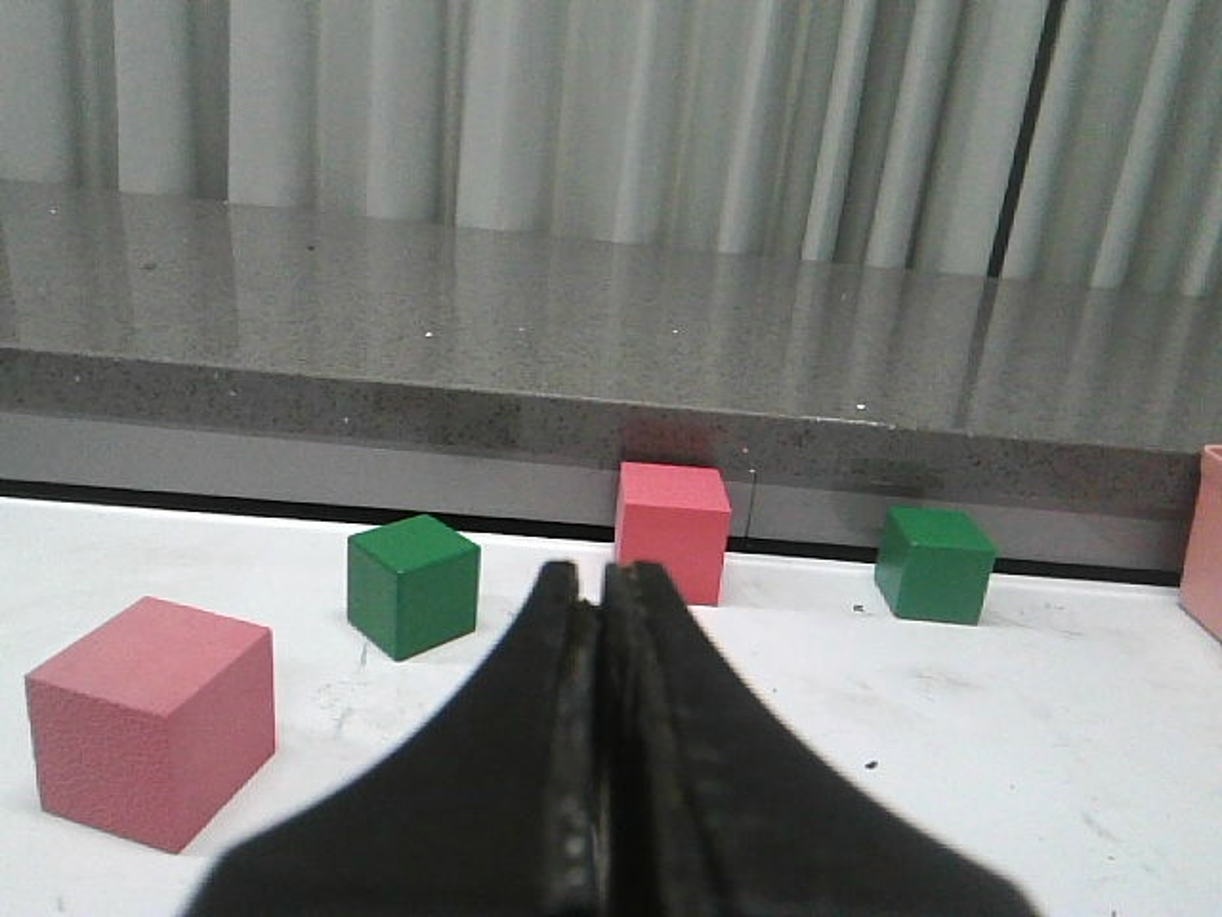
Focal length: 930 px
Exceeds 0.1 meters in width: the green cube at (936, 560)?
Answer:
no
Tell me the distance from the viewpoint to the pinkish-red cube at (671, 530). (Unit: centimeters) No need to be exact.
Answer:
It's 51 centimeters away.
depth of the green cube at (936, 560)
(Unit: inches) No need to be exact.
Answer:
The depth is 21 inches.
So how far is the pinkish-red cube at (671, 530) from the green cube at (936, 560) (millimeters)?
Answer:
Around 151 millimeters.
